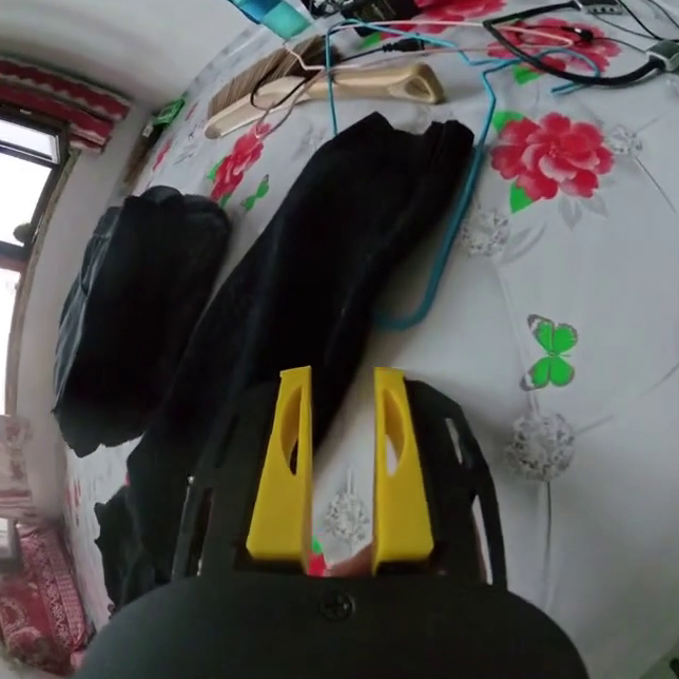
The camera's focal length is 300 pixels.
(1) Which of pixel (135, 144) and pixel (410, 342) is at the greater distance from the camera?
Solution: The more distant is pixel (135, 144).
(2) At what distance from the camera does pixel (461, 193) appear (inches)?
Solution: Roughly 7.7 in from the viewpoint.
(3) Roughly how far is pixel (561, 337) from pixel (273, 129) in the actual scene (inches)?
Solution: Somewhere around 18.6 in.
